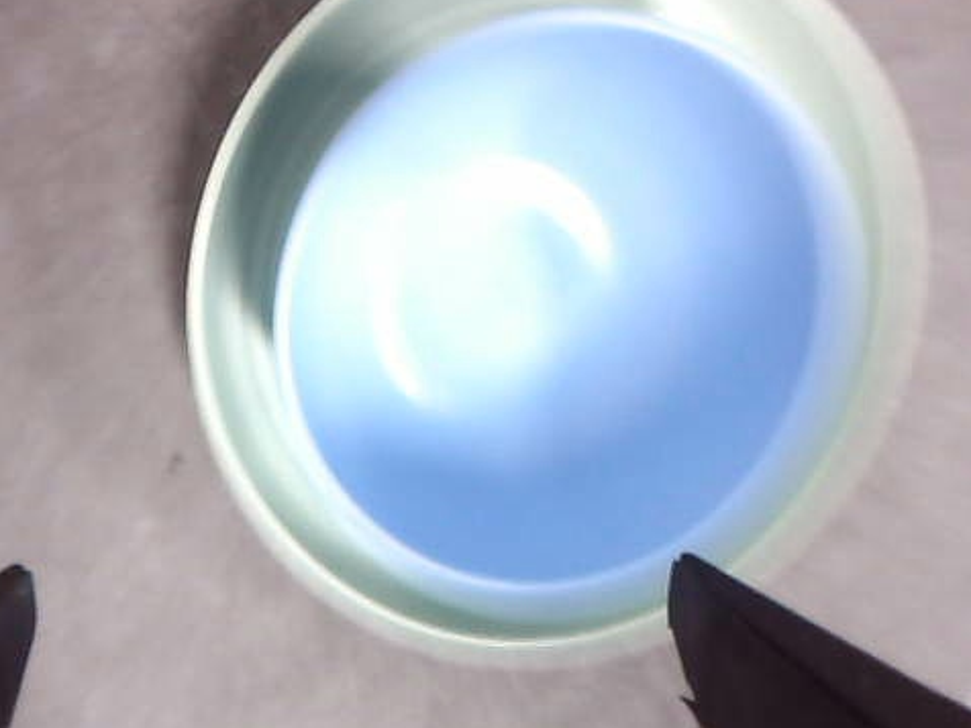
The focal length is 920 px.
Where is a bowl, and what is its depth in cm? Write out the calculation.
Pixel: (600, 384)
Endpoints: (220, 468), (886, 83)
Size in the image = √((886 - 220)² + (468 - 83)²) = 769 px
Physical size ≈ 21.9 cm
Depth = focal length · physical size / size in the image = 920 · 21.9 / 769 = 26.2 cm
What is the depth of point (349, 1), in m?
0.225
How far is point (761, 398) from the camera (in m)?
0.234
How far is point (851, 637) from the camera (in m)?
0.318
